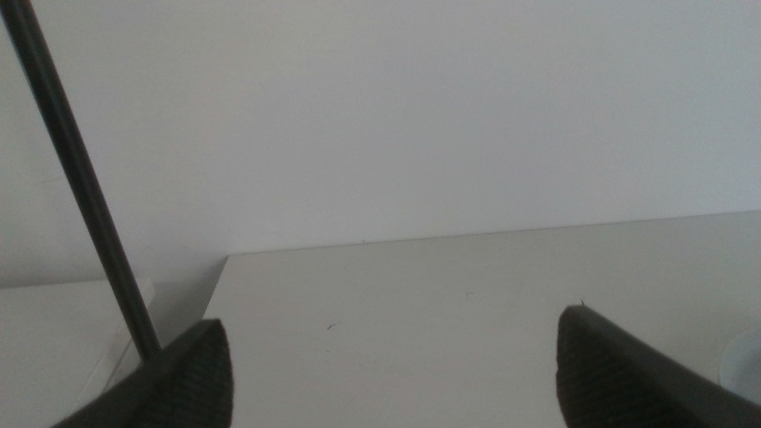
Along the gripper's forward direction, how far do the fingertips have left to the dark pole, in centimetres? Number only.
26.8

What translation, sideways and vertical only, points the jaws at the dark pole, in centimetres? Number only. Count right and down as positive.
[-23.2, -5.6]

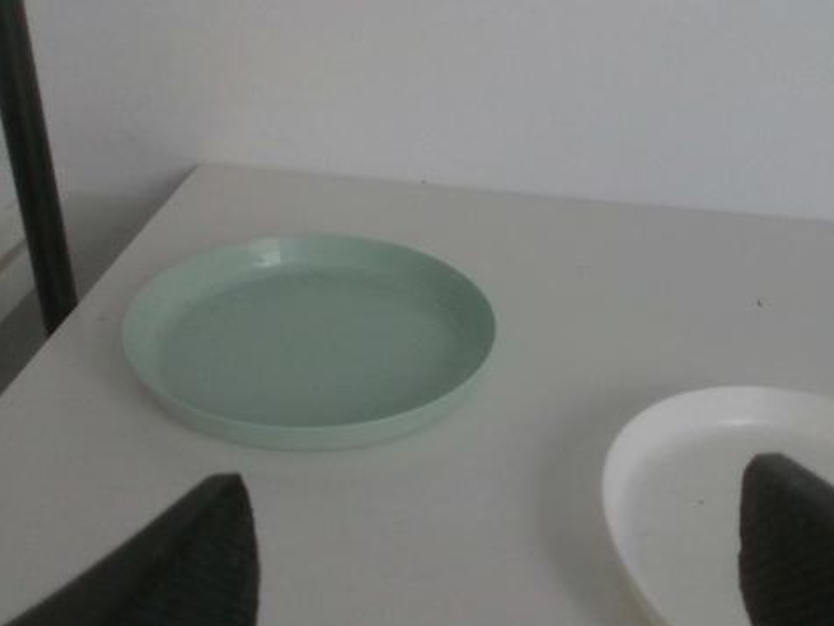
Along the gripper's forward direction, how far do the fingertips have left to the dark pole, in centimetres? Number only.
30.7

